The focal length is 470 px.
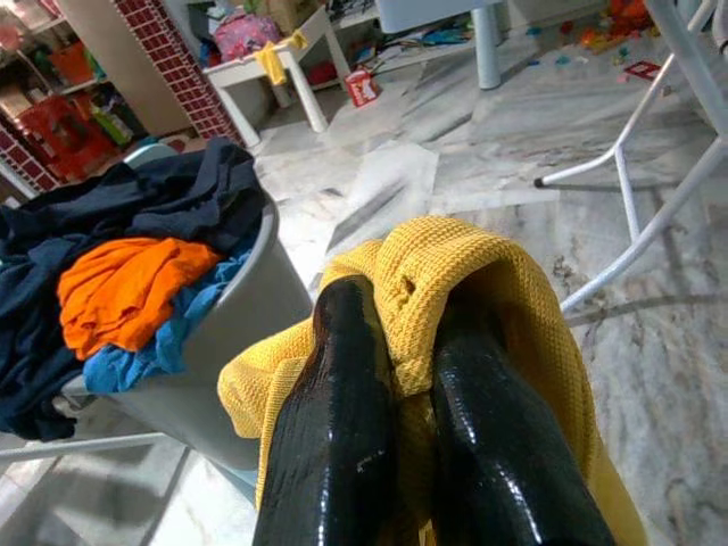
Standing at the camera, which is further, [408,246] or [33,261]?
[33,261]

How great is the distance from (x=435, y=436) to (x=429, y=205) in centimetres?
137.4

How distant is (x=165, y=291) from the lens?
1.581 ft

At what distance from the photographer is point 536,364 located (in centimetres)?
7.9

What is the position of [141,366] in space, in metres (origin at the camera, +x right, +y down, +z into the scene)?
(-0.219, 0.092, 0.456)

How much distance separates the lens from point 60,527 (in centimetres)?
105.2

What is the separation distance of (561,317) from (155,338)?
45.5cm

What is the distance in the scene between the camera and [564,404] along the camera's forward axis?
0.08 m

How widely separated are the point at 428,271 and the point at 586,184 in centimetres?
130.0

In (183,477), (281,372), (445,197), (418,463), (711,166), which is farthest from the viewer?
(445,197)

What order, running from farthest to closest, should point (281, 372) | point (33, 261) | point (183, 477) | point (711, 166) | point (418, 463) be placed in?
point (183, 477)
point (711, 166)
point (33, 261)
point (281, 372)
point (418, 463)

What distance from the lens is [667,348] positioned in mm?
848

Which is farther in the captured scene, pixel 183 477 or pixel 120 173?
pixel 183 477

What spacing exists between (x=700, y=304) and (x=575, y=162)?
0.56 metres

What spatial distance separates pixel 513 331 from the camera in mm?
79

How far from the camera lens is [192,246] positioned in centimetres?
55.4

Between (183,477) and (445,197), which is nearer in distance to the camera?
(183,477)

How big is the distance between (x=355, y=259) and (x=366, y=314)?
27 millimetres

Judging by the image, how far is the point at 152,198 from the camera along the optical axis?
0.61m

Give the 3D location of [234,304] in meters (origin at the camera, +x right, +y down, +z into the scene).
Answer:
(-0.143, 0.035, 0.514)

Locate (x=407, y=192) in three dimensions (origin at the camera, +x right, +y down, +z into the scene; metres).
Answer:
(0.138, -0.257, 1.496)

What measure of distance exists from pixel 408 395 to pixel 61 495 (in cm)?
138.6

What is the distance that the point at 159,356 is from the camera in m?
0.45
